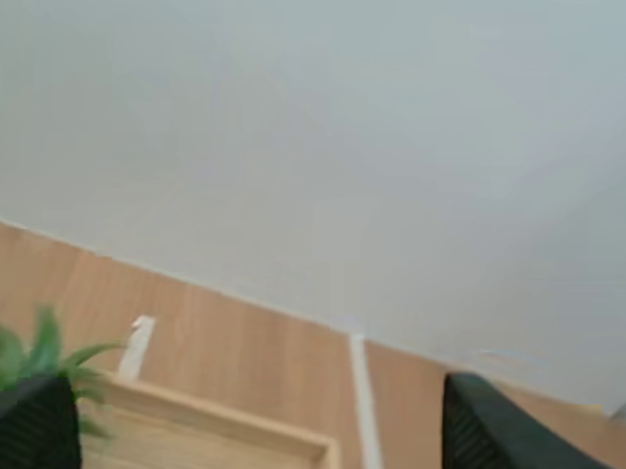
Range to the spot at pixel (478, 211)?
19.6in

Of the spot at pixel (584, 320) and the spot at pixel (111, 124), which sits deeper in the scene?
The spot at pixel (584, 320)

Let me know how far beyond the spot at pixel (198, 41) the spot at pixel (458, 361) sits along the viewing direction.
5.0in

Could you estimate how far the spot at pixel (398, 274) is from the camera?
20.6in

From the camera, how far is the spot at pixel (351, 226)?
19.8in

Roughly how far is the spot at pixel (478, 211) from the spot at pixel (398, 274) in the actual scene?
3.1in

